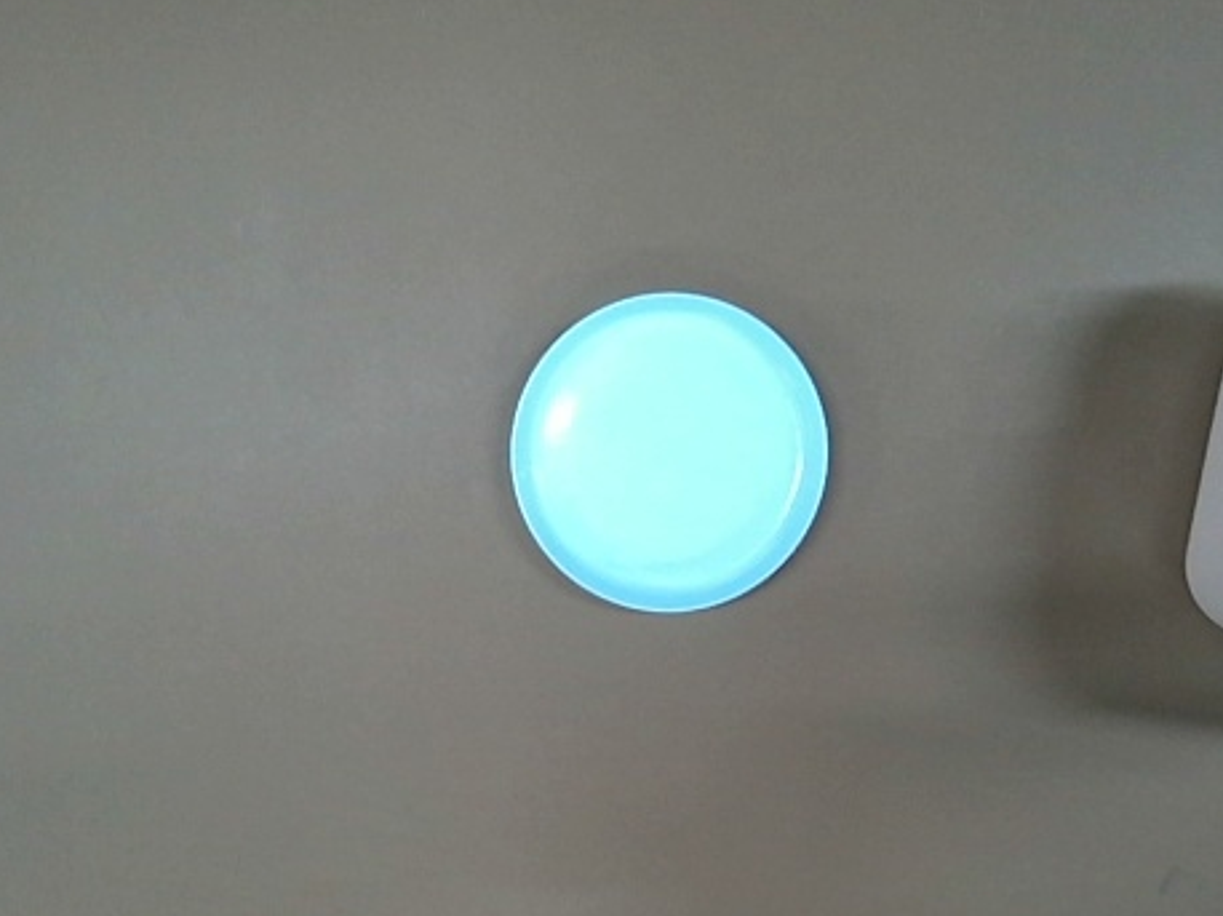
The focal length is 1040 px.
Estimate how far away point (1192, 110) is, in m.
0.590
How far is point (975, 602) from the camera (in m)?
0.631
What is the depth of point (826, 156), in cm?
60.1
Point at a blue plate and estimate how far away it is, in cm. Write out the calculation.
Location: (668, 431)
Edge pixels: (511, 452), (826, 452)
Size in pixels = 826 - 511 = 315 px
Physical size ≈ 18.6 cm
Distance from the camera = focal length · physical size / size in pixels = 1040 · 18.6 / 315 = 61.4 cm
